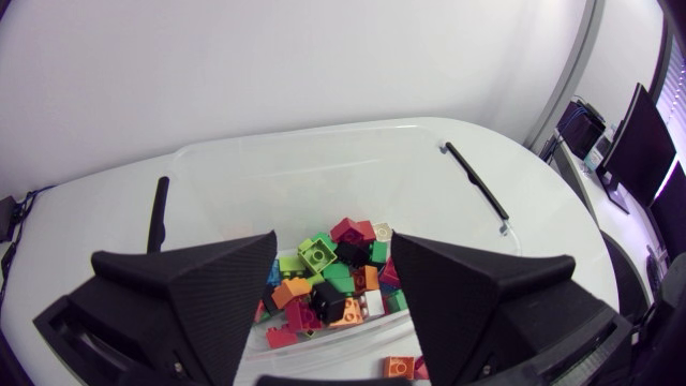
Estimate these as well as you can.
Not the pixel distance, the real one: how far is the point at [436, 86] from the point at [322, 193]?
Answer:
0.530 meters
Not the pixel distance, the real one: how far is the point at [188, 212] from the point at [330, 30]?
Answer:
0.393 meters
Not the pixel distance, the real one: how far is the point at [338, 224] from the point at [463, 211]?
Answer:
0.157 meters
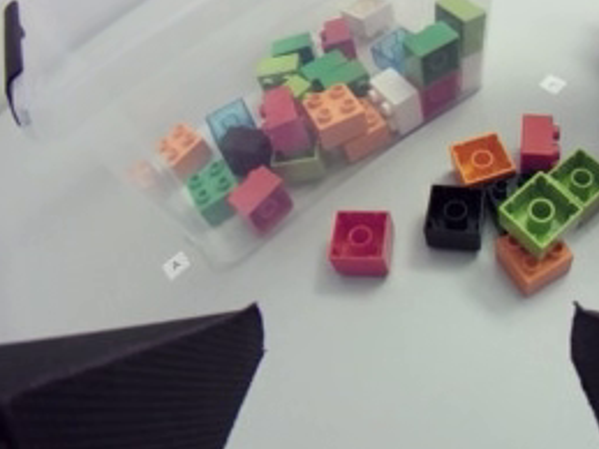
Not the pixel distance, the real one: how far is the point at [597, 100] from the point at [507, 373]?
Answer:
0.207 meters
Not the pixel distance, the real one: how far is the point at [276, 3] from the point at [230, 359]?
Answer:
0.167 meters
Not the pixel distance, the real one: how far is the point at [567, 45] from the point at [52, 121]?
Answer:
0.361 meters
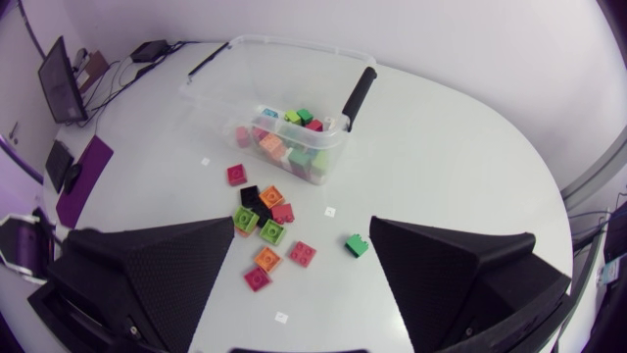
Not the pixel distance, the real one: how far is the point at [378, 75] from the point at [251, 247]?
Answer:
0.518 meters
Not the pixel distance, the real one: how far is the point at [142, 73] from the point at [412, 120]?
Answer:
1.038 meters
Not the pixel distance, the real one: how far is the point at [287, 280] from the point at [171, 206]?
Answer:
0.280 meters
